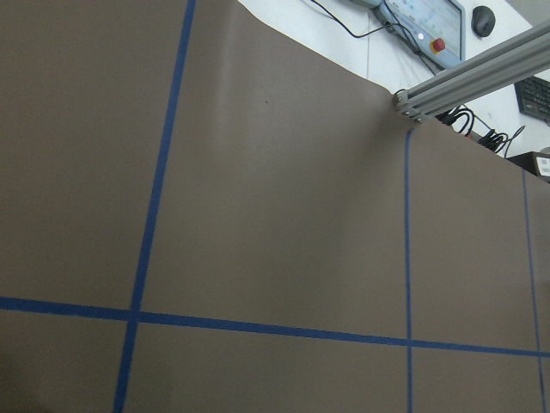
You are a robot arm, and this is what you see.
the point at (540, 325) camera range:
81.6cm
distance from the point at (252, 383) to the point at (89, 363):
17.2cm
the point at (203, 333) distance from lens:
41.9cm
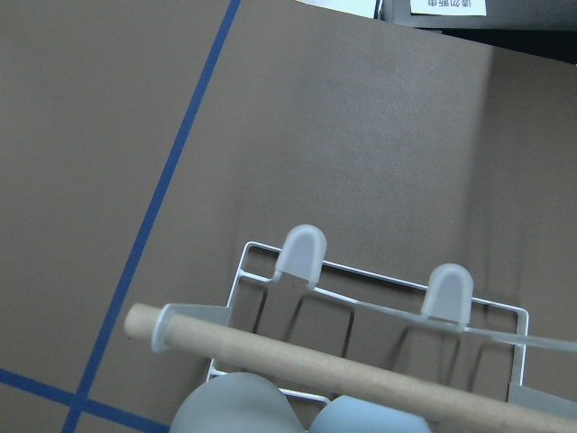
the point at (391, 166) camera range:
36.7cm
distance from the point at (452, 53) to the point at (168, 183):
28.9cm
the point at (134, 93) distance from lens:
39.0cm
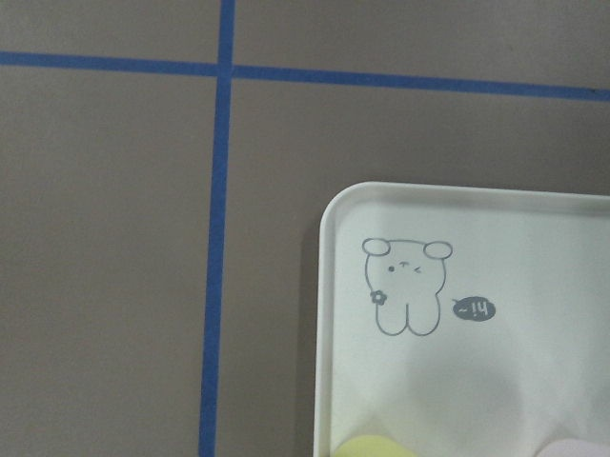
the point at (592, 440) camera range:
28.4cm
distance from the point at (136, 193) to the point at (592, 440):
33.5cm
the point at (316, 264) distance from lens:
28.9cm
